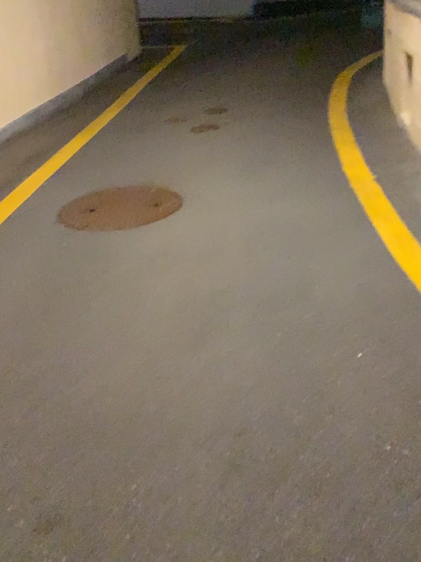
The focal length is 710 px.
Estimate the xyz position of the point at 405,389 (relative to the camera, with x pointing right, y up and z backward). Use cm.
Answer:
(66, -36, -239)

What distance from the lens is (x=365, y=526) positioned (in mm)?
1877

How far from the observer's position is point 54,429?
237cm

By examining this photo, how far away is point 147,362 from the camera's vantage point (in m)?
2.69

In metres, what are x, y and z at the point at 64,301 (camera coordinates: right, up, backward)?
(-0.66, -0.09, -3.23)

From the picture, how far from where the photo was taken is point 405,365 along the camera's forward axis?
2.51 m

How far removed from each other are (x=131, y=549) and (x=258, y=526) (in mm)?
333

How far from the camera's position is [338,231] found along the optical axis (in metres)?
3.65

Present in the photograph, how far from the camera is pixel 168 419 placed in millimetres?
2361

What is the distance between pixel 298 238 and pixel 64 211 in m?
1.52

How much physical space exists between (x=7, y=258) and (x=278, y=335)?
5.57ft

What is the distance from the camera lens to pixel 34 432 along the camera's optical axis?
2367mm

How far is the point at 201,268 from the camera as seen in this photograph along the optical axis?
11.2 ft

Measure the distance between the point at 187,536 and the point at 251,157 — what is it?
3.42 meters

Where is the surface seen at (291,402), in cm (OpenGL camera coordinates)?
(27, -40, -239)

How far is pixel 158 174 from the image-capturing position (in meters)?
4.81

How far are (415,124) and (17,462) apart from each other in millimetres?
3468
